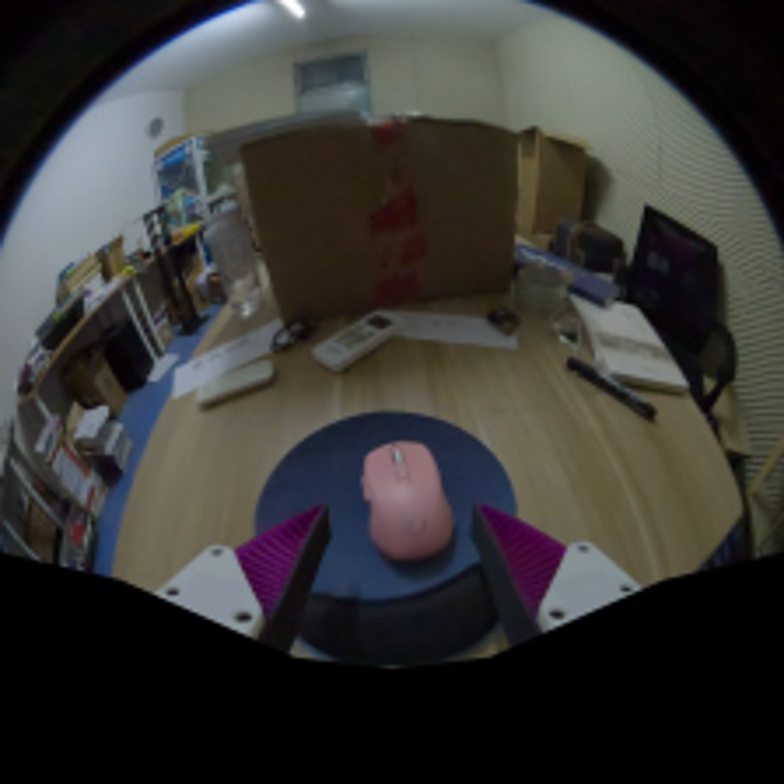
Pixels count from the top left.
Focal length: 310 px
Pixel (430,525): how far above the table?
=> 3.6 cm.
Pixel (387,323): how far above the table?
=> 1.7 cm.
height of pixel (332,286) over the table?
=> 6.0 cm.
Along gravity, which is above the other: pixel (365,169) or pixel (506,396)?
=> Pixel (365,169).
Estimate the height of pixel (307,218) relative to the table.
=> 17.5 cm.
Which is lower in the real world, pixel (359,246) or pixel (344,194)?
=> Pixel (359,246).
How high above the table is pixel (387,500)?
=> 3.9 cm.
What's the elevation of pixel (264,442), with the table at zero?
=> 0.0 cm.
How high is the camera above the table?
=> 24.3 cm.
